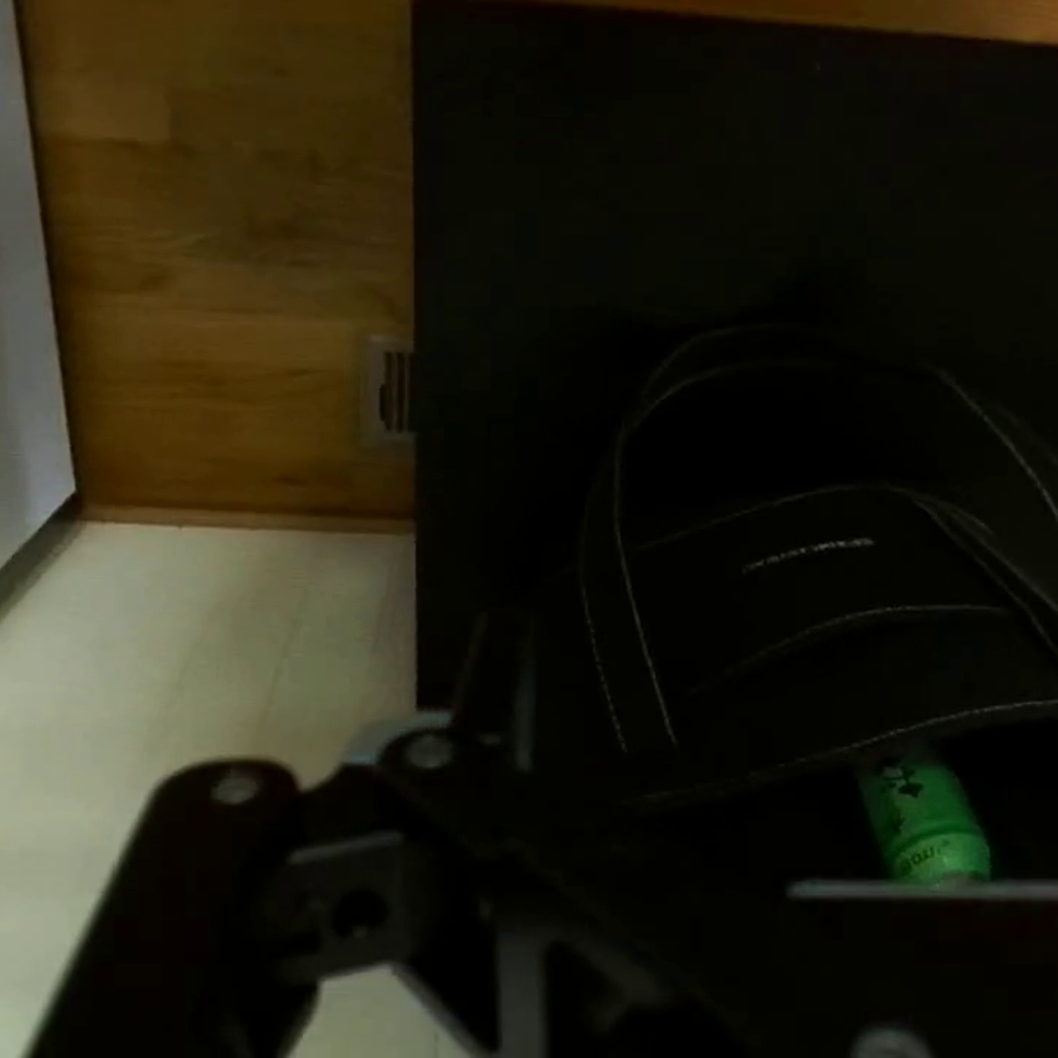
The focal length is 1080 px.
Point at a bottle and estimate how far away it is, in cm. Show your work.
Location: (923, 817)
Edges: (877, 842), (971, 807)
Apparent size = √((971 − 877)² + (842 − 807)²) = 100 px
Real size ≈ 6.5 cm
Distance from the camera = focal length × real size / apparent size = 1080 × 6.5 / 100 = 70.2 cm
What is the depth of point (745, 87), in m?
0.691
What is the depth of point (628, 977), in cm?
8.2
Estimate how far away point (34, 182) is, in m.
1.068
